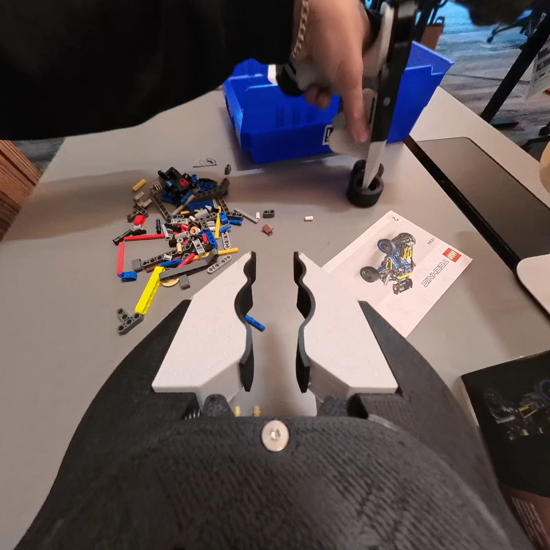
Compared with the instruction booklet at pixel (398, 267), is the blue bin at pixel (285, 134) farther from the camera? Yes.
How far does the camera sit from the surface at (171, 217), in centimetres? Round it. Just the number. 29
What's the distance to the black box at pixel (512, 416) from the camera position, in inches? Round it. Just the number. 6
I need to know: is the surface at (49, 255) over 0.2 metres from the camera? Yes.
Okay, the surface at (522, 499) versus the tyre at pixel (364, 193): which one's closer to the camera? surface at (522, 499)
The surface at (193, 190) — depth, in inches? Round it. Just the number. 12
